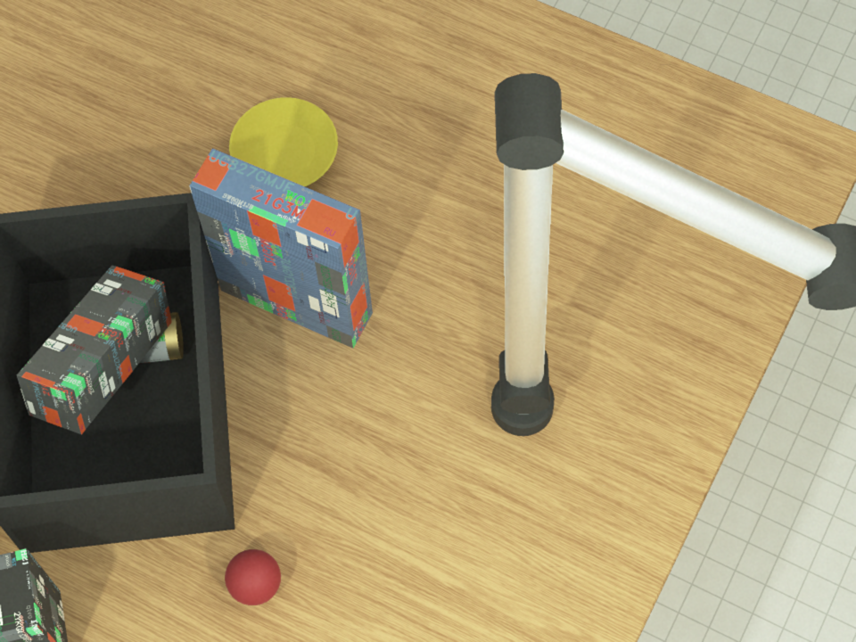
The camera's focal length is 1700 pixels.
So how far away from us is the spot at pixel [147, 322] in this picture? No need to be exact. Looks like 7 ft.
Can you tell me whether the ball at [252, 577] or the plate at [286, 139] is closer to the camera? Pretty sure it's the ball.
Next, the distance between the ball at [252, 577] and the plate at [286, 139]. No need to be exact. Roughly 2 ft.
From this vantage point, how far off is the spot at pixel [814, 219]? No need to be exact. Its depth is about 7 ft.
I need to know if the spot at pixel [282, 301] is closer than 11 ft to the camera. Yes.
